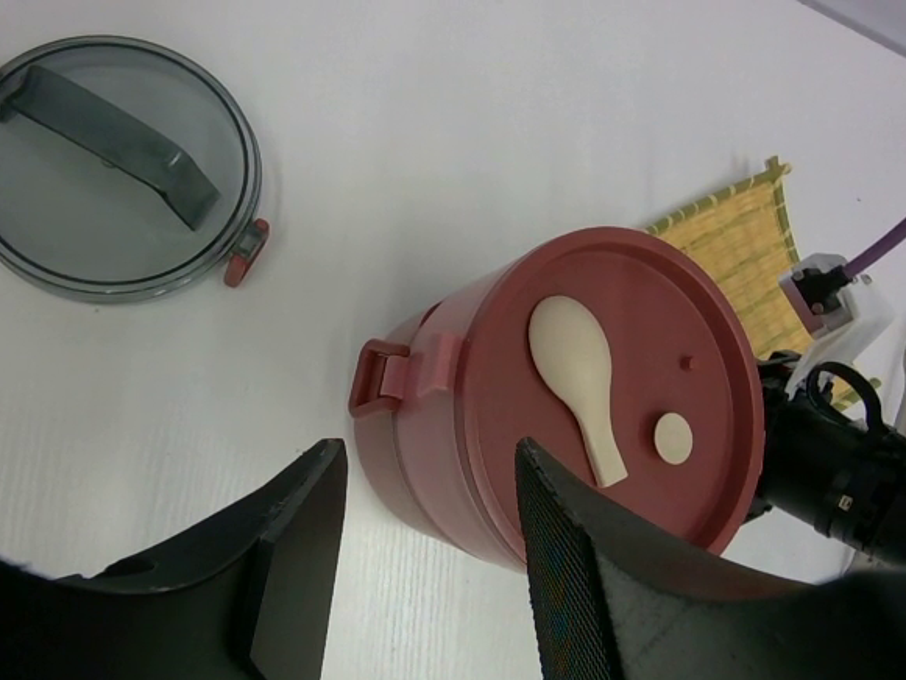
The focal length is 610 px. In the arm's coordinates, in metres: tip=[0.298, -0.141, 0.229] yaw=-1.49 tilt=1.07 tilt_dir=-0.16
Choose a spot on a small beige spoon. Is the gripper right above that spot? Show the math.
Small beige spoon: pixel (568, 347)
Spot straight below the gripper: (280, 461)
Offset right in the image: about 0.078 m
Offset up in the image: about 0.041 m
Image right, in the arm's axes = (cos(yaw), sin(yaw)) = (cos(-1.49), sin(-1.49)) = (0.081, -0.997)
Image up, in the arm's axes = (-sin(yaw), cos(yaw)) = (0.997, 0.081)
Move = offset right * image right + offset up * image up = 0.078 * (0.081, -0.997) + 0.041 * (0.997, 0.081) = (0.047, -0.074) m
Target = tip + move = (0.298, -0.141) + (0.047, -0.074) = (0.345, -0.215) m
Distance to move = sqrt(0.047^2 + (-0.074)^2) = 0.088 m
Lined up (within 0.02 m)? 0.088 >= 0.02, so no
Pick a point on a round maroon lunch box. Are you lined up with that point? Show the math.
Round maroon lunch box: pixel (448, 396)
Spot straight below the gripper: (280, 461)
Offset right in the image: about 0.033 m
Offset up in the image: about 0.021 m
Image right, in the arm's axes = (cos(yaw), sin(yaw)) = (cos(-1.49), sin(-1.49)) = (0.081, -0.997)
Image up, in the arm's axes = (-sin(yaw), cos(yaw)) = (0.997, 0.081)
Move = offset right * image right + offset up * image up = 0.033 * (0.081, -0.997) + 0.021 * (0.997, 0.081) = (0.024, -0.031) m
Target = tip + move = (0.298, -0.141) + (0.024, -0.031) = (0.322, -0.172) m
Distance to move = sqrt(0.024^2 + (-0.031)^2) = 0.039 m
Lined up (within 0.02 m)? 0.039 >= 0.02, so no
